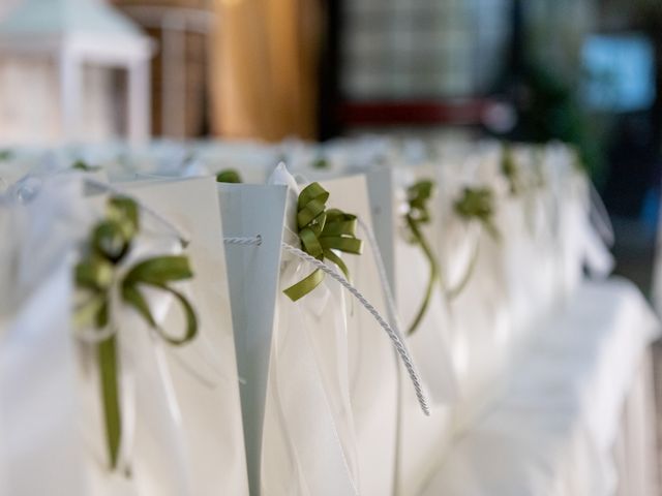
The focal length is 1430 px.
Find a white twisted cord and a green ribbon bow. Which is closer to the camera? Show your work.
White twisted cord: at (377, 317), depth ~ 64.4 cm
Green ribbon bow: at (129, 293), depth ~ 52.2 cm
Compare the depths: 52.2 < 64.4
Closer to the camera: green ribbon bow
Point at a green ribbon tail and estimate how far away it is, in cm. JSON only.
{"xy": [110, 396], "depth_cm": 51.9}
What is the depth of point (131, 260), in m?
0.523
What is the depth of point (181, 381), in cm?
57.7
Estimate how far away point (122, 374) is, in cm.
52.4
